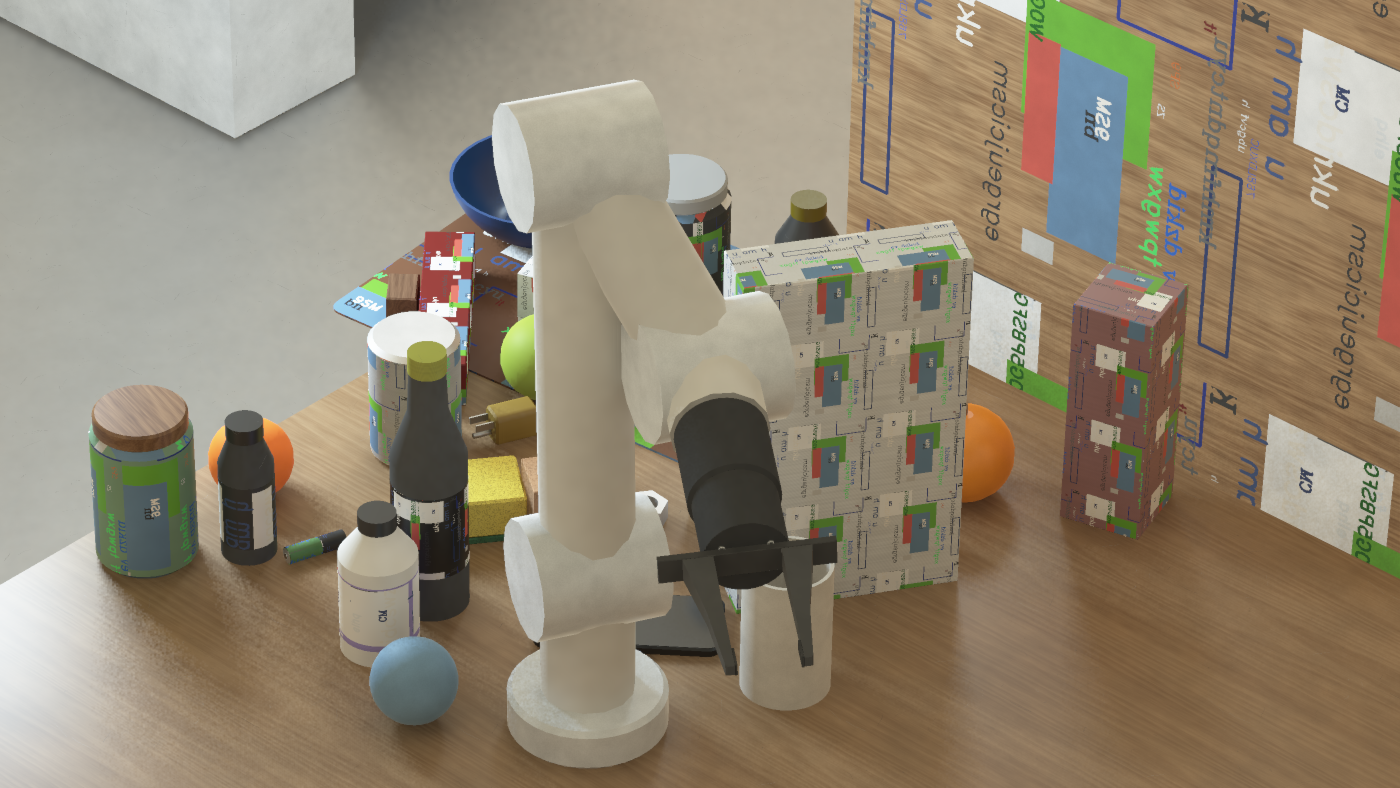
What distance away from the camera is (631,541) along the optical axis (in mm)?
3944

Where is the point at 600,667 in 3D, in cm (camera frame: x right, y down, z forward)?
(-7.4, 20.2, 398.9)

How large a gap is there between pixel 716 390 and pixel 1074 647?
1.672ft

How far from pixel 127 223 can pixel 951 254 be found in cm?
194.8

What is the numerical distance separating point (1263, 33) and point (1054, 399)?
497mm

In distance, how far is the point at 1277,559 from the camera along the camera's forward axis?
13.923ft

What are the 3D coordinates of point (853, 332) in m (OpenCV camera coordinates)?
(0.115, -0.046, 4.052)

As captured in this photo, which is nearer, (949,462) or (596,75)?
(949,462)

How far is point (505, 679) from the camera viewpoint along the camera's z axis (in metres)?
4.102

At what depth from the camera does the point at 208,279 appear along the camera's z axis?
18.799 feet

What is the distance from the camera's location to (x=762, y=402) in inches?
148.97

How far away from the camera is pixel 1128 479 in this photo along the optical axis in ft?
13.894

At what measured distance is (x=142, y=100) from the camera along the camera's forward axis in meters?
6.028

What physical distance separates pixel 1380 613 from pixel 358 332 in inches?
67.99

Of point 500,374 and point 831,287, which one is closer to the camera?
point 831,287

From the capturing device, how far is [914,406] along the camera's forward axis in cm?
410.7
